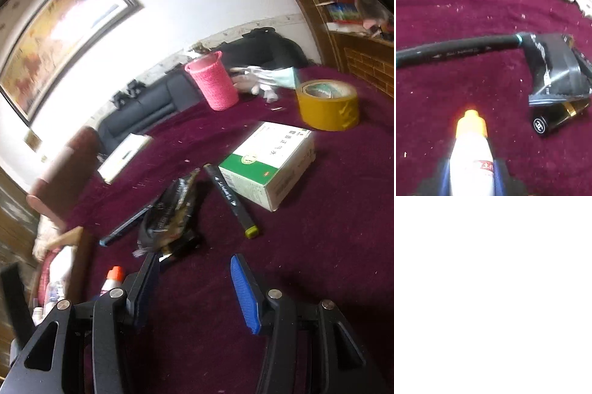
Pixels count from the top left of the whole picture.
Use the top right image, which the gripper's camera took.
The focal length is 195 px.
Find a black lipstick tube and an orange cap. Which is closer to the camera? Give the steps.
Black lipstick tube: pixel (545, 124), depth: about 14.9 cm
Orange cap: pixel (471, 126), depth: about 12.2 cm
Comparison: 12.2 < 14.9
Closer: orange cap
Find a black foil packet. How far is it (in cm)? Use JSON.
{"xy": [558, 70], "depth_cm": 13.7}
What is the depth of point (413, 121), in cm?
14.3
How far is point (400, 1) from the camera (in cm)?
24.7
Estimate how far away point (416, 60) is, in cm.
17.2
